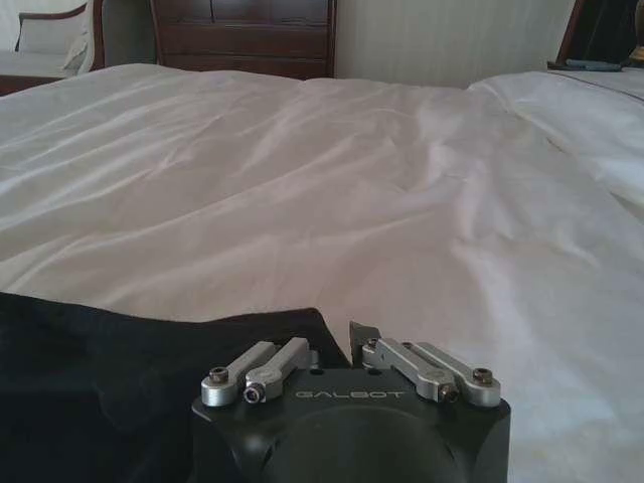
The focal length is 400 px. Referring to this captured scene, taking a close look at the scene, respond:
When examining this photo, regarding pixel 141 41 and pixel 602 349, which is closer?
pixel 602 349

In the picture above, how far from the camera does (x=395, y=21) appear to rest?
2760mm

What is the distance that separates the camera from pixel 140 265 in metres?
0.344

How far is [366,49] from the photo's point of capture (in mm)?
2871

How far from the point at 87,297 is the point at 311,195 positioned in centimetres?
25.9

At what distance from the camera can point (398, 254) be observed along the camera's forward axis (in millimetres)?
379

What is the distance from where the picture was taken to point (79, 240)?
370 mm

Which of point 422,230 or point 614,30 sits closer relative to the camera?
point 422,230

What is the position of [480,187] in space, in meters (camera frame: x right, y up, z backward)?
(0.201, 0.071, -0.487)

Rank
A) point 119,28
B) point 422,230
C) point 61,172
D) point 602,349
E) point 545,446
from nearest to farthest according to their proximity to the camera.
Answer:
point 545,446
point 602,349
point 422,230
point 61,172
point 119,28

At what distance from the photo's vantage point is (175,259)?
35.4 cm

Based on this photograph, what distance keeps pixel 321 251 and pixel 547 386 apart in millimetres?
208

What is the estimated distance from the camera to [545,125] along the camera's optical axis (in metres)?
0.740

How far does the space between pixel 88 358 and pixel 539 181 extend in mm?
533

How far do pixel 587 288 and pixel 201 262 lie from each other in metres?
0.340

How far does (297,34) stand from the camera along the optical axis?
240.9cm

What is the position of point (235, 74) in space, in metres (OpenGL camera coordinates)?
(-0.224, 0.465, -1.075)

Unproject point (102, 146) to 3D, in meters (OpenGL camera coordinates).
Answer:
(-0.325, 0.148, -0.590)

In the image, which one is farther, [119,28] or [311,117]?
[119,28]

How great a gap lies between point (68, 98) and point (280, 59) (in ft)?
6.231

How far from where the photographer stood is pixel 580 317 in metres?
0.311

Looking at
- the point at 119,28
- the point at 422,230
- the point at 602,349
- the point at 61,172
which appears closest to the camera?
the point at 602,349

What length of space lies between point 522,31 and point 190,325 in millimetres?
3277
